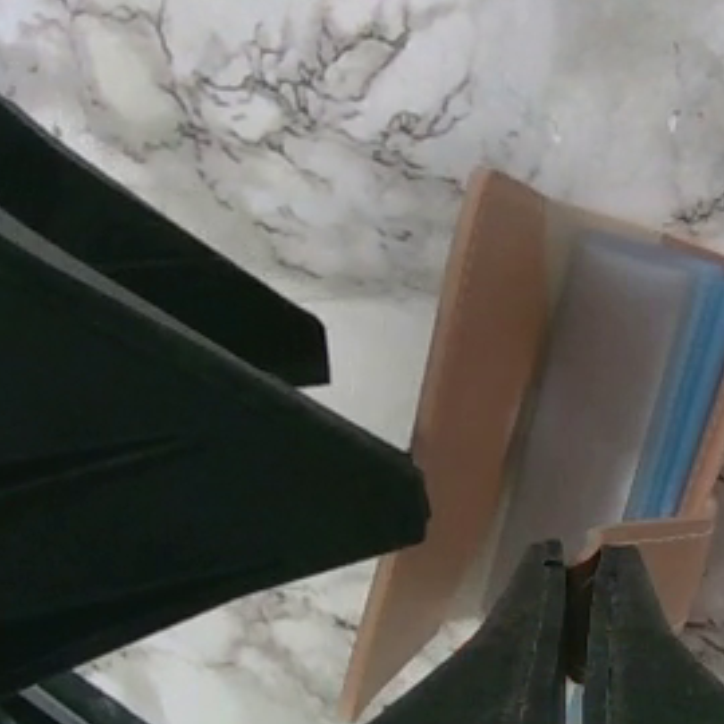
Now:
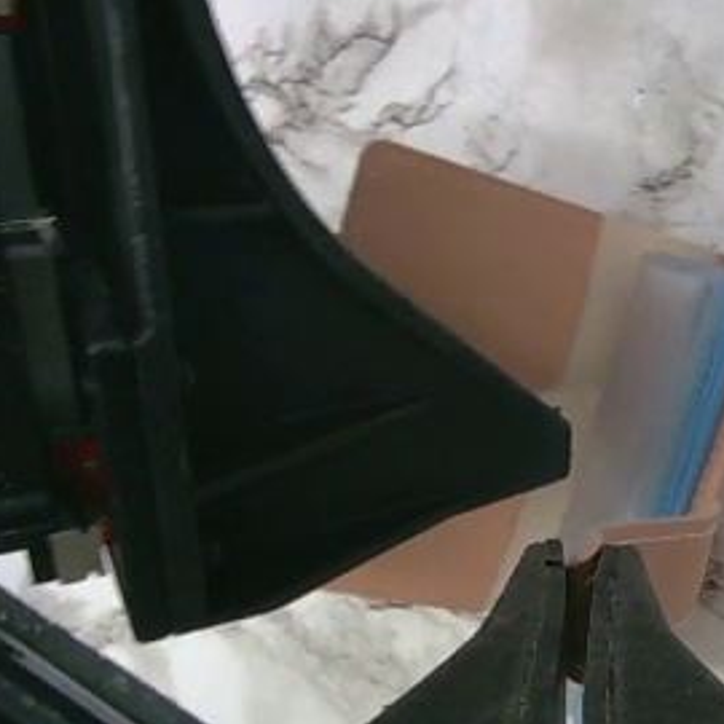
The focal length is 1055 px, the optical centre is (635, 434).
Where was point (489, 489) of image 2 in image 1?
moved
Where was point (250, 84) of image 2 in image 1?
[246, 83]
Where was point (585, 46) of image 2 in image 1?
[616, 60]
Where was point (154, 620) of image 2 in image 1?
moved
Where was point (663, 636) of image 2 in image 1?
on the gripper
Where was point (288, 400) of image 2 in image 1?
moved
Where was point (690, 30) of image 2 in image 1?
out of view
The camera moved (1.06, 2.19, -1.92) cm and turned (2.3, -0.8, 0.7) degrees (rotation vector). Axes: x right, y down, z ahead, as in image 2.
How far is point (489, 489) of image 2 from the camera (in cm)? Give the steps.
In image 1: it moved, so can't triangulate
Depth by eye ≈ 19.7 cm
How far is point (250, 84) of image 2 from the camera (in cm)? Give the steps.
In image 1: (246, 83)
Lens distortion: small
Without the rotation = (246, 83) rotated by (-2.3, 0.8, -0.7) degrees = (263, 136)
Disparity in y = 136 - 84 = 52 px
Pixels from centre = 136 - 434 = -298 px
Depth = (focal length * move down - pixels from centre * move ahead) / disparity = (1055 * 2.19 - (-298) * (-1.92)) / 52 = (2310.45 - 572.16) / 52 = 1738.29 / 52 = 33.4 cm
